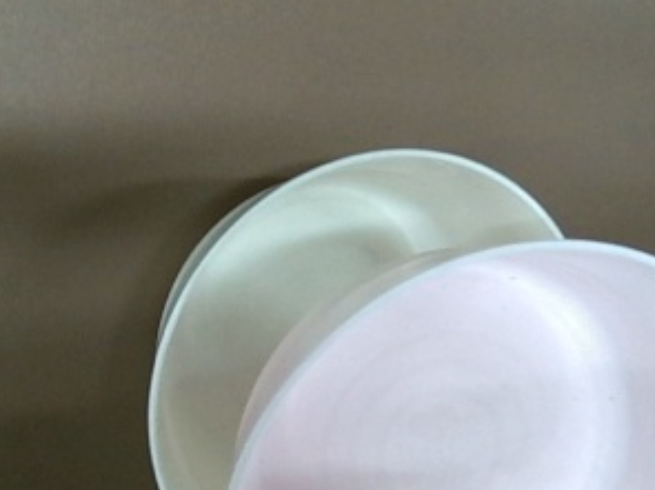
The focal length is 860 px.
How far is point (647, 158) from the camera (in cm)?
27.9
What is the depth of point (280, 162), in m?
0.237
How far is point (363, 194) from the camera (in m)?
0.244
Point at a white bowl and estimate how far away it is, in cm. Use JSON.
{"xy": [327, 231], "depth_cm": 24.3}
